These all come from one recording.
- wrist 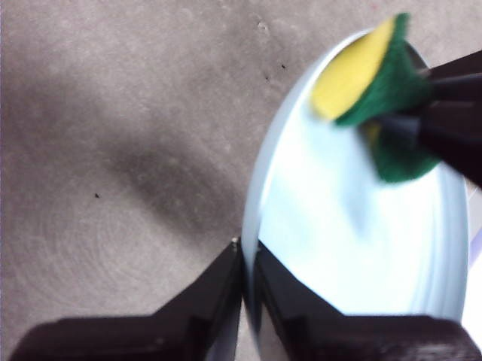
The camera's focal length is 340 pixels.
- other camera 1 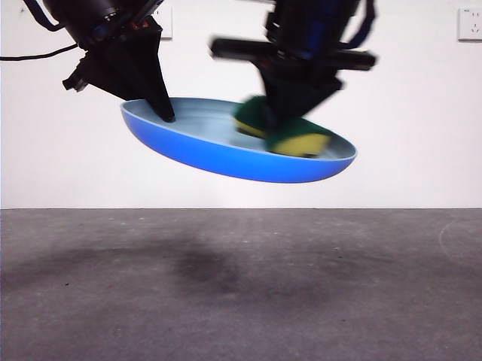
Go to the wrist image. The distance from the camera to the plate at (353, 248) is 18 cm.
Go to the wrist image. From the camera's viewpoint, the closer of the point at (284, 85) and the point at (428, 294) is the point at (428, 294).
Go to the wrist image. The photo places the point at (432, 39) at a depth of 44 cm.
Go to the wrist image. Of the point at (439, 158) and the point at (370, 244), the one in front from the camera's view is the point at (439, 158).
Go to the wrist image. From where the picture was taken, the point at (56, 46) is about 27 cm away.
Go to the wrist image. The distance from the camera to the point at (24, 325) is 23 cm.
